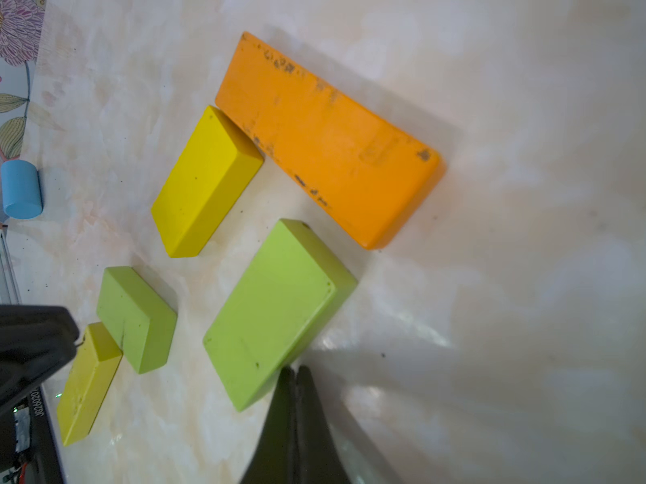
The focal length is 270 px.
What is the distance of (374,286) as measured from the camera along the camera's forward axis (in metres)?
0.087

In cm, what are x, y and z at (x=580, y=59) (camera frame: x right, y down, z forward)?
(5.7, -3.8, 6.5)

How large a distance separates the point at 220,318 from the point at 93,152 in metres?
0.211

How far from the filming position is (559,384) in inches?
2.60

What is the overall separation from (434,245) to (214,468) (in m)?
0.132

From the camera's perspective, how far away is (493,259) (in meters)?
0.072

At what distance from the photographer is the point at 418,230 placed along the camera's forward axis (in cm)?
8.1

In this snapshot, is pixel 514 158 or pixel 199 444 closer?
pixel 514 158

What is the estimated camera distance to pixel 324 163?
0.080 m

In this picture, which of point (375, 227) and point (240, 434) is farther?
point (240, 434)

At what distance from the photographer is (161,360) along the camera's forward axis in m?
0.140

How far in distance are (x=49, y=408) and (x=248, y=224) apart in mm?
310

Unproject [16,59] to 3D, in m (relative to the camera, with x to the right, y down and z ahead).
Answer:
(-0.420, -0.232, 0.328)

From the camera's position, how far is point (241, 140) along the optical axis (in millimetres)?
105

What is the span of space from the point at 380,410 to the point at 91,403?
20.5 centimetres

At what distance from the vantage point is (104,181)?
0.193m

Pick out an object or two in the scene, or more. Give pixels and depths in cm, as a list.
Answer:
- blue cylinder (21, 190): 25.9 cm

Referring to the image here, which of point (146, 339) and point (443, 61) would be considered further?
point (146, 339)
